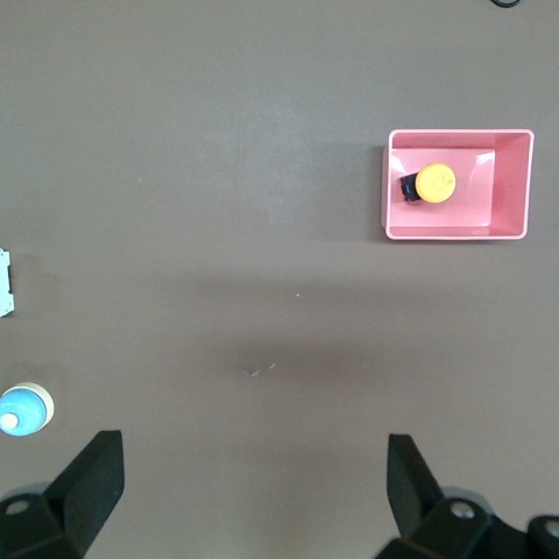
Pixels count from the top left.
**Question:** Which of right or left would make the claim 'the yellow button at (434, 182) isn't on the gripper's ___' a lie, judging by the camera view?
**Answer:** right

**Question:** Suppose a hand presses on the camera-view right side of the yellow button at (434, 182) and shoves it sideways; will the yellow button at (434, 182) go toward the gripper or away from the gripper?
**Answer:** toward the gripper

